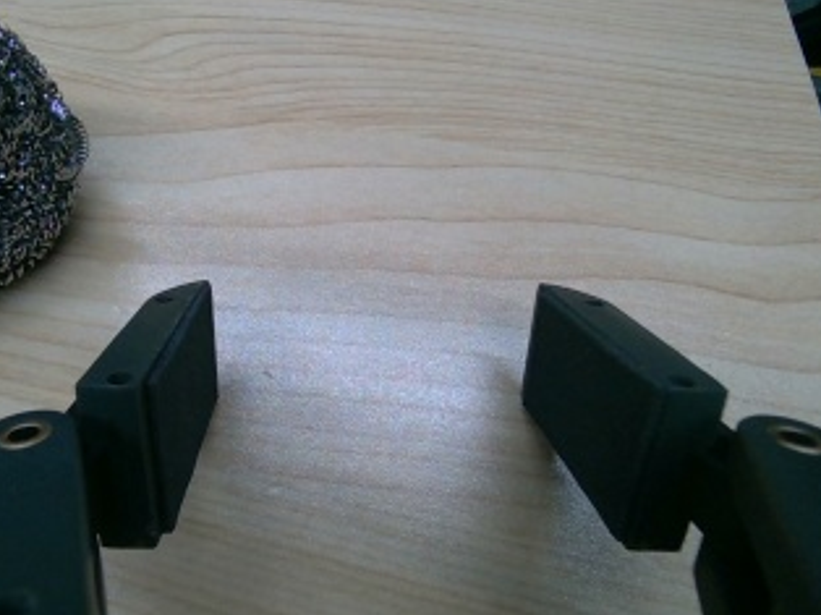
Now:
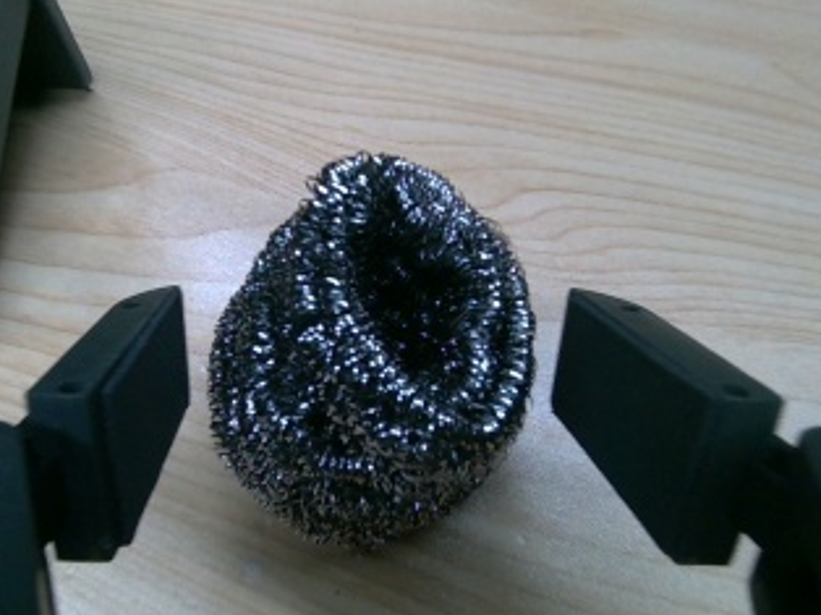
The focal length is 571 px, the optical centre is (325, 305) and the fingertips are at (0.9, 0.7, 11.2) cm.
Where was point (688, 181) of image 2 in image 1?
[319, 14]
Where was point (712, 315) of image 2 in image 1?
[325, 111]
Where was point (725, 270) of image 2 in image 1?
[340, 77]
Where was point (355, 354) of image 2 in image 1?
out of view
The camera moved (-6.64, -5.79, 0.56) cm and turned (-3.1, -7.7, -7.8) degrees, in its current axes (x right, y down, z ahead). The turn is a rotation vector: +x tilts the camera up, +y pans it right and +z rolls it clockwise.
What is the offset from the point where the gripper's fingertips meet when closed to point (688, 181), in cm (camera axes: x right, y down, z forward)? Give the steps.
Same point in image 1: (319, 14)
Lens distortion: small
Corrected for the turn = (319, 14) rotated by (3.1, 7.7, 7.8) degrees = (440, -23)
Disparity in x = 440 − 688 = -248 px
Pixels from centre = 440 − 325 = 115 px
Depth = (focal length × move right − pixels from centre × move ahead) ÷ disparity = (571 × (-6.64) − 115 × 0.56) ÷ (-248) = (-3791.44 − 64.4) ÷ (-248) = -3855.84 ÷ (-248) = 15.5 cm
Right of the camera ≈ 10.0 cm
Down from the camera ≈ -3.4 cm
From the fingertips = (right, down, depth) − fingertips = (10.0, -3.4, 15.5) − (0.9, 0.7, 11.2) = (9.1, -4.1, 4.3) cm
Would closing now pinch that exact spot? no
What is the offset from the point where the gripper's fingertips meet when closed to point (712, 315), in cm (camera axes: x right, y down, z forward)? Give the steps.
Same point in image 1: (325, 111)
Lens distortion: small
Corrected for the turn = (325, 111) rotated by (3.1, 7.7, 7.8) degrees = (432, 80)
Disparity in x = 432 − 712 = -280 px
Pixels from centre = 432 − 325 = 107 px
Depth = (focal length × move right − pixels from centre × move ahead) ÷ disparity = (571 × (-6.64) − 107 × 0.56) ÷ (-280) = (-3791.44 − 59.92) ÷ (-280) = -3851.36 ÷ (-280) = 13.8 cm
Right of the camera ≈ 9.5 cm
Down from the camera ≈ 0.2 cm
From the fingertips = (right, down, depth) − fingertips = (9.5, 0.2, 13.8) − (0.9, 0.7, 11.2) = (8.6, -0.5, 2.6) cm
Would closing now pinch that exact spot? no
